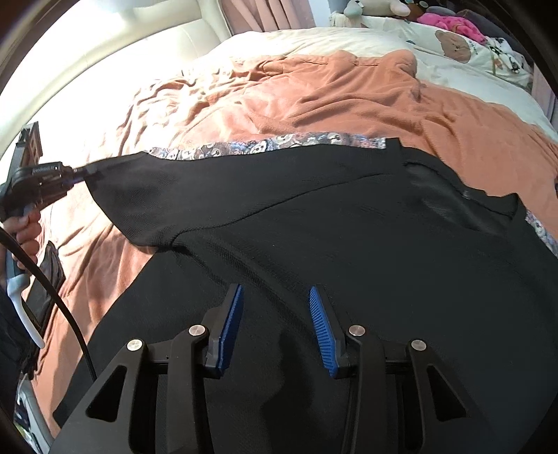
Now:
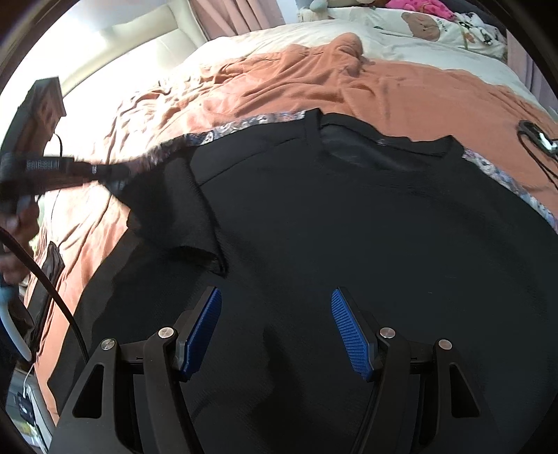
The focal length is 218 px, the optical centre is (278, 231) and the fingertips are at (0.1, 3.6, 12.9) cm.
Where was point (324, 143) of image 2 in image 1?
[415, 187]
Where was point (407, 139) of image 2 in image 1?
[484, 193]
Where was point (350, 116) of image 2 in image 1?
[435, 157]
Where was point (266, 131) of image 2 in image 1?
[342, 155]
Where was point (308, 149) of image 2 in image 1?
[396, 191]
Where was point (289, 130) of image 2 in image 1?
[371, 161]
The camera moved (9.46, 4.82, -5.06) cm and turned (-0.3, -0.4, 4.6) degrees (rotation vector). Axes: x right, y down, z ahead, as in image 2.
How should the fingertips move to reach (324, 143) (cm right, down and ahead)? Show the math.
Same point in image 1: (415, 187)
Lens distortion: too large to triangulate
Depth ≈ 26.2 cm
Right of the camera ≈ 5.9 cm
Down from the camera ≈ -11.4 cm
Offset = (right, down, depth) − fingertips = (5.9, -11.4, 26.2) − (0.1, 3.6, 12.9) = (5.8, -15.0, 13.3) cm
Is that point where the fingertips would close? no
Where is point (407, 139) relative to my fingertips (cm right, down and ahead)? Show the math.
Same point in image 1: (484, 193)
Lens distortion: too large to triangulate
Depth ≈ 22.3 cm
Right of the camera ≈ 16.4 cm
Down from the camera ≈ -11.6 cm
Offset = (right, down, depth) − fingertips = (16.4, -11.6, 22.3) − (0.1, 3.6, 12.9) = (16.3, -15.2, 9.4) cm
Is that point where the fingertips would close? no
